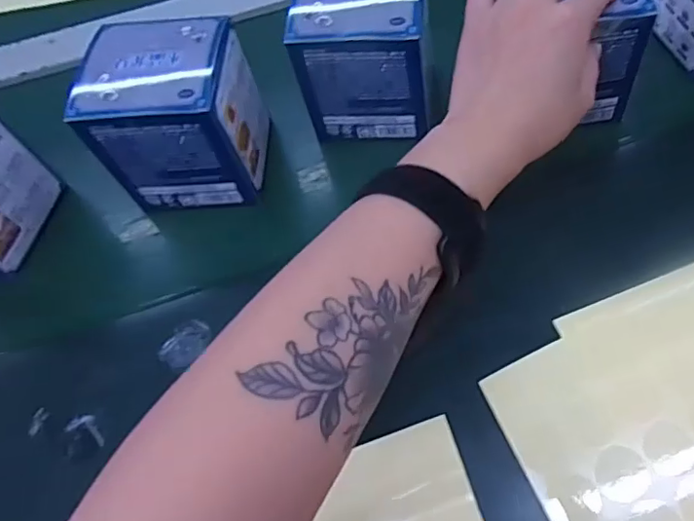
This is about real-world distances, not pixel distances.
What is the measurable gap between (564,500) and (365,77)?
263 mm

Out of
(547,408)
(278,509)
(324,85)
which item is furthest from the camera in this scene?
(324,85)

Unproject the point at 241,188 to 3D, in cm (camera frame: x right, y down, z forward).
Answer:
(-6.7, -4.8, 38.2)

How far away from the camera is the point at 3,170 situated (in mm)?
378

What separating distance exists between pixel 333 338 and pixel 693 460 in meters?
0.198

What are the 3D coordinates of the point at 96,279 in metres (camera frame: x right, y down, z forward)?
(-0.189, 0.014, 0.467)

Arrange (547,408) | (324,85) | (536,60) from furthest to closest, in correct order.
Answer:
(324,85), (547,408), (536,60)

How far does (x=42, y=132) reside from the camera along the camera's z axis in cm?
40.4

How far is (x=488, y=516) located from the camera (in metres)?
0.270

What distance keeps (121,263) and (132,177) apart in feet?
0.419

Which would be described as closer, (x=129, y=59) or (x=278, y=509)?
(x=278, y=509)

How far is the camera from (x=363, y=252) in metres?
0.207

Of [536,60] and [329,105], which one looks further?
[329,105]

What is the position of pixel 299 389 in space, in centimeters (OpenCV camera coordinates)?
(-1.3, 3.7, 17.1)

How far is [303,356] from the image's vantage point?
176 mm

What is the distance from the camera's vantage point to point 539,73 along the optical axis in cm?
25.7

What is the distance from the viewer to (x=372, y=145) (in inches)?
16.46

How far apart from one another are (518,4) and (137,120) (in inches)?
8.59

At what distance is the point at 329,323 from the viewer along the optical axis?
18.3 centimetres

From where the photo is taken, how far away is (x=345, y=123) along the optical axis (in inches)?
15.28

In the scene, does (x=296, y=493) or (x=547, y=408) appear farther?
(x=547, y=408)

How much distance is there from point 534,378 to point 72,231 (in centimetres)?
34.0
